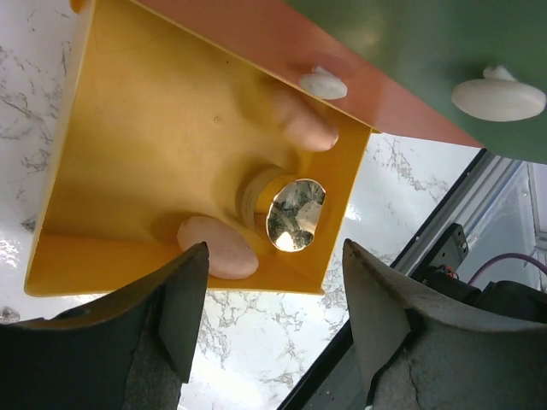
| grip width for the gold-rimmed round jar | 5.9 cm |
| the gold-rimmed round jar camera range | 23.6 cm |
